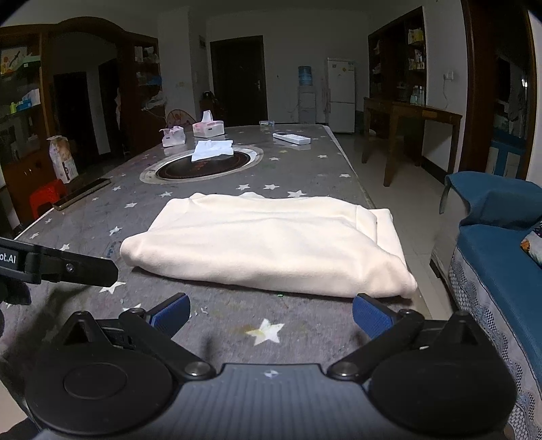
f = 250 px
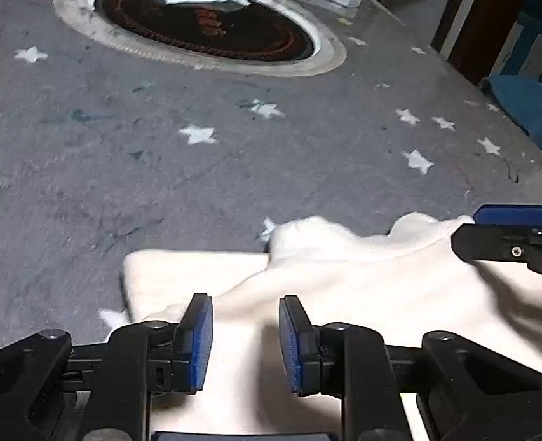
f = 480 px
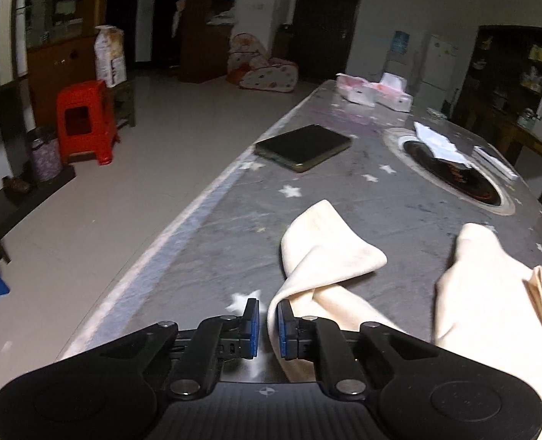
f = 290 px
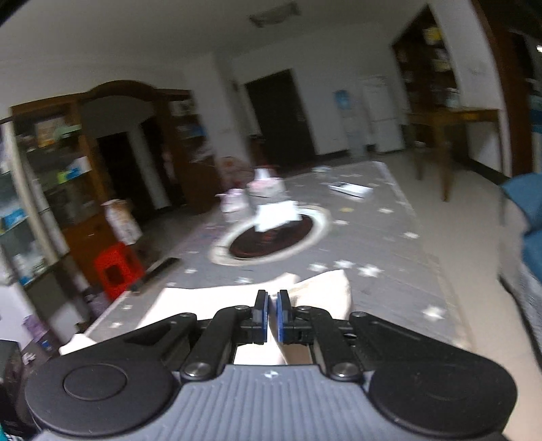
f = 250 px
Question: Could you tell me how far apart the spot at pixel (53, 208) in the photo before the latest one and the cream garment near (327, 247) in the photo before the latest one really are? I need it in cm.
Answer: 153 cm

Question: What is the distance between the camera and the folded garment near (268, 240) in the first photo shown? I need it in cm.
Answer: 23 cm

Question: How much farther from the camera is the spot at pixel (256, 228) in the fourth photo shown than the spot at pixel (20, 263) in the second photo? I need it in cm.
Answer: 52 cm

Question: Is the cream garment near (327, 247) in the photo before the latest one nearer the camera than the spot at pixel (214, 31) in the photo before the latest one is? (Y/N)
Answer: Y

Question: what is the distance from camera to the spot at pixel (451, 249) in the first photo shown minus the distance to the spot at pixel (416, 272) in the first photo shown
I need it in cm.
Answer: -23 cm

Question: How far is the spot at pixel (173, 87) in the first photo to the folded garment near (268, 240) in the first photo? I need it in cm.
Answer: 449 cm

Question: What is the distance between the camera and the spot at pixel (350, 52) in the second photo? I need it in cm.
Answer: 49 cm

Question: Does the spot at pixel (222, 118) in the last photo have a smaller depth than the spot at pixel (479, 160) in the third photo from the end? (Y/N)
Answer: N

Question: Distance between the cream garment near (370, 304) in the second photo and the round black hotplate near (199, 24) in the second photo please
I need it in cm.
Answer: 36 cm

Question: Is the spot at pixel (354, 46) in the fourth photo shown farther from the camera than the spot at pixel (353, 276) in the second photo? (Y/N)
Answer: Y

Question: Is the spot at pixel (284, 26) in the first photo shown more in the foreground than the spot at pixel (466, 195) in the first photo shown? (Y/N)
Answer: N

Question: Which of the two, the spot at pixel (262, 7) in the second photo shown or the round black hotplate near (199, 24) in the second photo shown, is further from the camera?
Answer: the spot at pixel (262, 7) in the second photo shown

